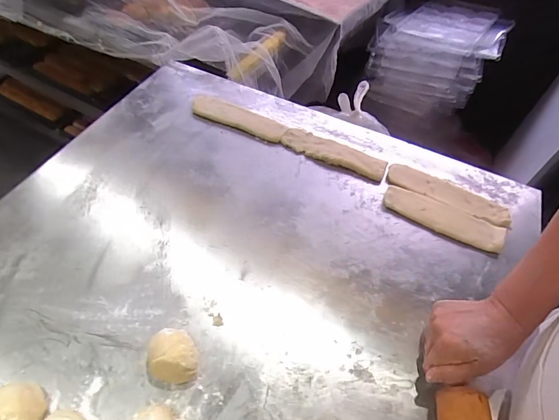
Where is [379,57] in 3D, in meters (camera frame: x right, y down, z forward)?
(0.287, -0.436, 1.060)

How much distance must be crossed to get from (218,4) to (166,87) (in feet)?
1.195

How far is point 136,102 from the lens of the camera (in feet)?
2.425

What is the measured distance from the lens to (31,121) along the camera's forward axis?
1643mm

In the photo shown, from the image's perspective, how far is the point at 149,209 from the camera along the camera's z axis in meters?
0.587

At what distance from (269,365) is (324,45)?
2.613 feet

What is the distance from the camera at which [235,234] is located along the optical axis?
0.572m

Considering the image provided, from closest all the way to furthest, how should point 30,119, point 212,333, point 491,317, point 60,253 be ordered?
point 491,317, point 212,333, point 60,253, point 30,119

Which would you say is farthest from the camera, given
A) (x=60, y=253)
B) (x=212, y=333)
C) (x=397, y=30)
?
(x=397, y=30)

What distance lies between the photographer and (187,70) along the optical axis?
0.820m

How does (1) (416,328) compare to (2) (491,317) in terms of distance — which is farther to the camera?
(1) (416,328)

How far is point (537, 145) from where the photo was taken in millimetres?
1145

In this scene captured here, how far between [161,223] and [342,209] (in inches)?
11.54

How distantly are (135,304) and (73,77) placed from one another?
1169 millimetres

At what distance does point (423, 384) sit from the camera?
463mm

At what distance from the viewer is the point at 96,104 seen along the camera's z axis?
123.4cm

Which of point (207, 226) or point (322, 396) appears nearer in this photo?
point (322, 396)

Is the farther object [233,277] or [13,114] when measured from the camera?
[13,114]

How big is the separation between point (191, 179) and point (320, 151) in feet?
0.776

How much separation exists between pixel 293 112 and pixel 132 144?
0.315 m

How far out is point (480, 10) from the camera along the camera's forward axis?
40.38 inches

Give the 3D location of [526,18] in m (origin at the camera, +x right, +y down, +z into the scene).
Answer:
(0.673, -0.523, 1.011)

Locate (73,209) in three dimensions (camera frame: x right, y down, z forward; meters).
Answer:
(-0.322, -0.001, 0.577)
